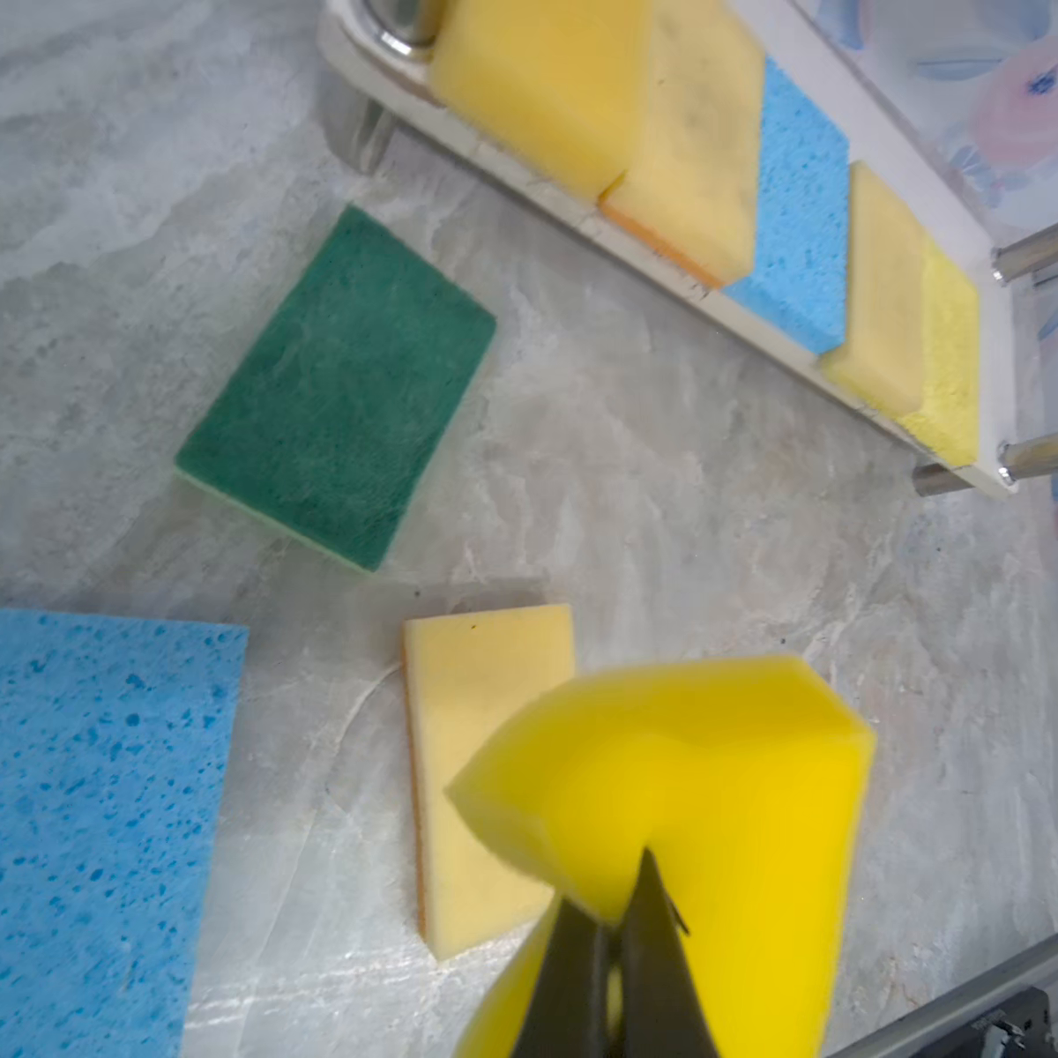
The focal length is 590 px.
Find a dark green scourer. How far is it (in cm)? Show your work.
Pixel: (336, 384)
Opposite edges: (271, 520), (438, 270)
Apparent span = √((438 - 271)² + (520 - 270)²) = 301 px
Actual span ≈ 11.4 cm
Distance = focal length × actual span / apparent span = 590 × 11.4 / 301 = 22.3 cm
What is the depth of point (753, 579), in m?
0.364
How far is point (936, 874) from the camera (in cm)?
44.5
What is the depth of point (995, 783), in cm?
51.8
